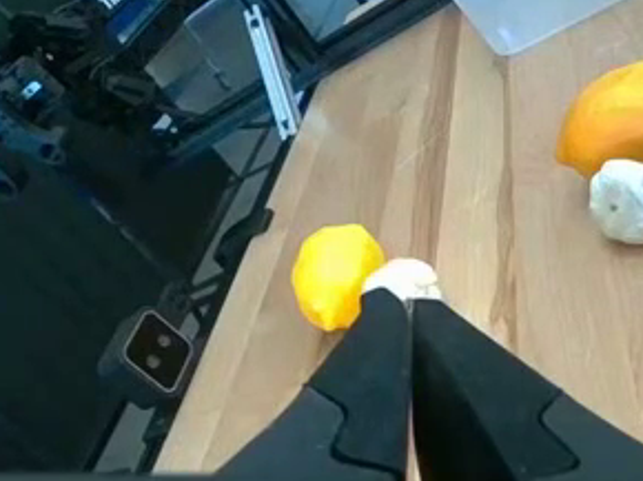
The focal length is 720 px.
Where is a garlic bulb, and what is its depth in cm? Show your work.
Location: (630, 200)
Endpoints: (619, 243), (637, 163)
Size in pixels = sqrt((637 - 619)**2 + (243 - 163)**2) = 82 px
Physical size ~ 3.5 cm
Depth = focal length * physical size / size in pixels = 720 * 3.5 / 82 = 30.7 cm
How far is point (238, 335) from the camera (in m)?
0.475
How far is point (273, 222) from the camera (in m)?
0.580
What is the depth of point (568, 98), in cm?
44.3
